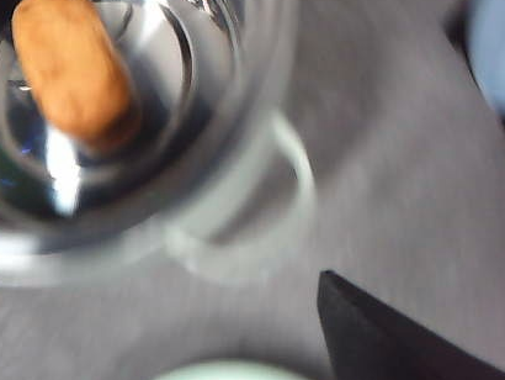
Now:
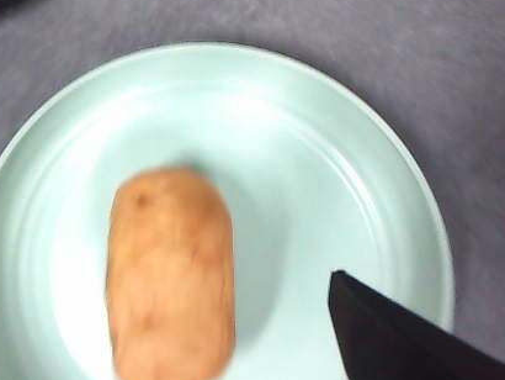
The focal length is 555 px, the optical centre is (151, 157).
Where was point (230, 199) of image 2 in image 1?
out of view
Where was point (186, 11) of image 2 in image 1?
[281, 317]
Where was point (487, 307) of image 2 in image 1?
out of view
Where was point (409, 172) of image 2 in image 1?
out of view
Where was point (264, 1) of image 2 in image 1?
hidden
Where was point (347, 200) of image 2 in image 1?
out of view
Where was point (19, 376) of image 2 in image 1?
out of view
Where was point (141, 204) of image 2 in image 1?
out of view
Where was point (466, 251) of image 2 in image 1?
out of view
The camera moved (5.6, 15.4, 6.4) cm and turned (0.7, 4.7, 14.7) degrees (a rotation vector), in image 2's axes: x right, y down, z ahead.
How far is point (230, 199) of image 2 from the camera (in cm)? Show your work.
In image 1: out of view, so can't triangulate
Depth by eye: about 25.4 cm
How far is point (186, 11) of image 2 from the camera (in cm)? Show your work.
In image 1: (281, 317)
Lens distortion: small
Without the rotation = (281, 317) rotated by (-0.7, -4.7, -14.7) degrees = (271, 289)
Disparity in y = 289 - 11 = 278 px
Pixels from centre = 289 - 157 = 132 px
Depth = (focal length * move down - pixels from centre * move ahead) / disparity = (555 * 15.4 - 132 * 6.4) / 278 = (8547 - 844.8) / 278 = 7702.2 / 278 = 27.7 cm
